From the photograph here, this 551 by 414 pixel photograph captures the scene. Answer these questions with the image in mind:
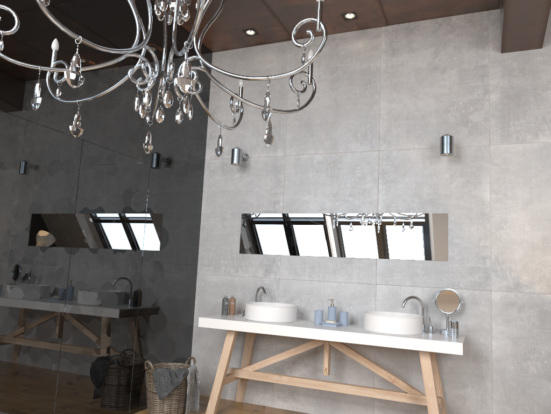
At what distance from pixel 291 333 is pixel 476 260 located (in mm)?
1528

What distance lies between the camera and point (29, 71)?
115 inches

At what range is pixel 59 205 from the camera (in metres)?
3.12

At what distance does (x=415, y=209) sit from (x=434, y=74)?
3.77ft

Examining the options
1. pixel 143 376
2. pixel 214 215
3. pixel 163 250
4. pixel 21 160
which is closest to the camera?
pixel 21 160

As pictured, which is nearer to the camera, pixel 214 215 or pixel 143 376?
pixel 143 376

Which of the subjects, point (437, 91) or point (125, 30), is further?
point (437, 91)

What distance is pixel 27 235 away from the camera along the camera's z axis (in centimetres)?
289

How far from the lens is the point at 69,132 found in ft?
10.5

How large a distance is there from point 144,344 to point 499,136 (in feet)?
10.8

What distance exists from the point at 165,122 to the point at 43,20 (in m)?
1.35

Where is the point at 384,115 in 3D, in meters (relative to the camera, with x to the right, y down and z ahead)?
(0.94, -0.79, 4.12)

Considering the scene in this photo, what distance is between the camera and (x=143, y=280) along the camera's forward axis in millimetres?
3884

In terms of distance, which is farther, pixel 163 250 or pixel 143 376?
pixel 163 250

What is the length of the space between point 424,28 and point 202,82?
2.12 m

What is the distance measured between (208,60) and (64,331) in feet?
9.70

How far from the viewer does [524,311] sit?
350 cm

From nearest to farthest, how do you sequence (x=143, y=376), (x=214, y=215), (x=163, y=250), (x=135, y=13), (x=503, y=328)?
1. (x=135, y=13)
2. (x=503, y=328)
3. (x=143, y=376)
4. (x=163, y=250)
5. (x=214, y=215)

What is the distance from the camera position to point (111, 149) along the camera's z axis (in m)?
3.56

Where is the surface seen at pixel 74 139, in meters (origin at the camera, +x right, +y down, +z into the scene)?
(-1.36, -0.46, 3.23)

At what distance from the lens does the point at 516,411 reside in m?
3.43

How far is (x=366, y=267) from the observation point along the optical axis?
3995 mm

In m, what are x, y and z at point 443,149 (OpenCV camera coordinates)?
(1.29, -0.44, 3.67)
